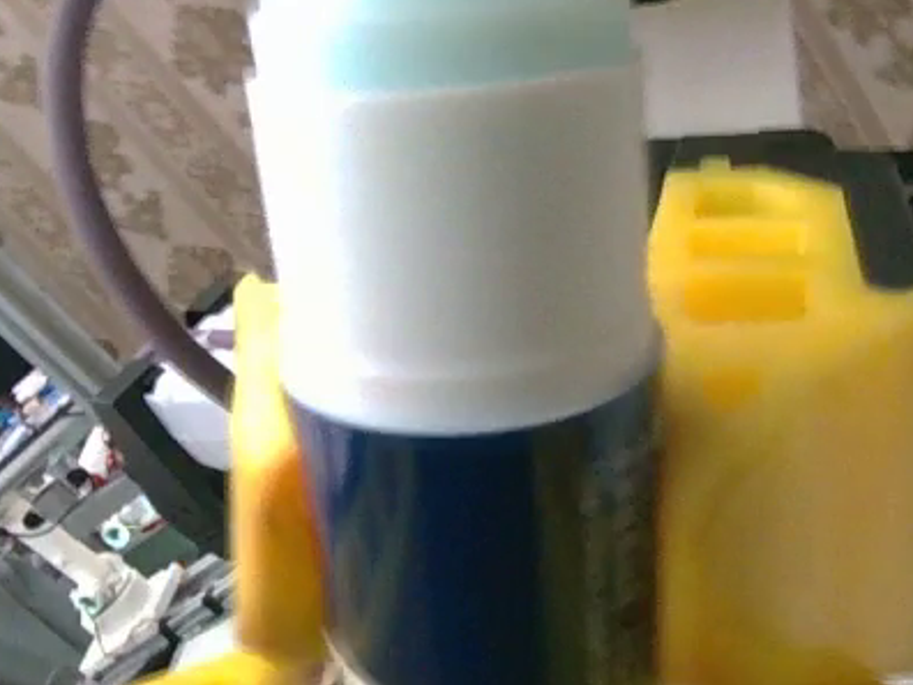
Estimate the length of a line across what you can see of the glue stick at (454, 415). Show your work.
Actual span ~ 2.3 cm
Edge pixels: (295, 428), (653, 400)
Span in the image = sqrt((653 - 295)**2 + (428 - 400)**2) = 359 px
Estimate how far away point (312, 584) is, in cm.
6.8
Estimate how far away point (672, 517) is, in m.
0.07
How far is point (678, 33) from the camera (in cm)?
13.6
